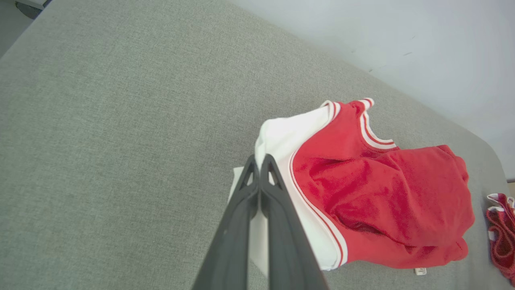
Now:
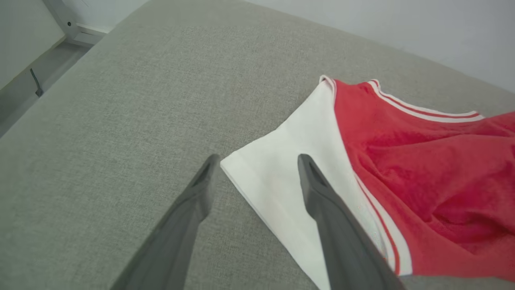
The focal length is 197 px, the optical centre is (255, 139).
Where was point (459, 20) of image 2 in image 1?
[400, 36]
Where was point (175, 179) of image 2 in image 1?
[132, 211]
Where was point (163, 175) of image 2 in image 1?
[120, 208]
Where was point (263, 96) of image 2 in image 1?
[214, 126]
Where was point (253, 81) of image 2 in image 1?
[205, 109]
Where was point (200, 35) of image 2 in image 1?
[149, 43]
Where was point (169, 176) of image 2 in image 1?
[127, 209]
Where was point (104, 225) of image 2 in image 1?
[72, 255]
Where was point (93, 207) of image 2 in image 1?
[58, 240]
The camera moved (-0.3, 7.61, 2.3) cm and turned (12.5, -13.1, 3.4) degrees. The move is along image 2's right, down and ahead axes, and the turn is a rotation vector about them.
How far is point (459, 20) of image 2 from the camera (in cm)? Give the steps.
Same point in image 1: (400, 36)
Lens distortion: too large to triangulate
Estimated depth ≈ 36.6 cm
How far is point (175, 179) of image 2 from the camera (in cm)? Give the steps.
Same point in image 1: (132, 211)
Lens distortion: small
Without the rotation = (132, 211) rotated by (-12.5, 13.1, -3.4) degrees = (184, 260)
Parallax in y = 260 - 179 = 81 px
Pixels from centre = 260 - 139 = 121 px
Depth = (focal length · move down - pixels from centre · move ahead) / parallax = (197 · 7.61 - 121 · 2.3) / 81 = (1499.17 - 278.3) / 81 = 1220.87 / 81 = 15.1 cm
